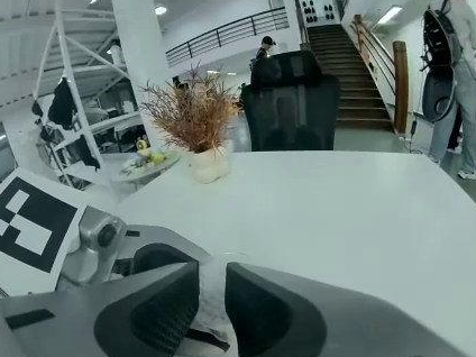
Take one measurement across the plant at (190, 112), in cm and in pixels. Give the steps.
Actual size ≈ 14.2 cm
Edge pixels: (181, 84), (204, 150)
Size in the image = √((204 − 181)² + (150 − 84)²) = 70 px
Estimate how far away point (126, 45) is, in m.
0.964
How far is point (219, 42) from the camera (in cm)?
505.5
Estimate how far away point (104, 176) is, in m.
1.082
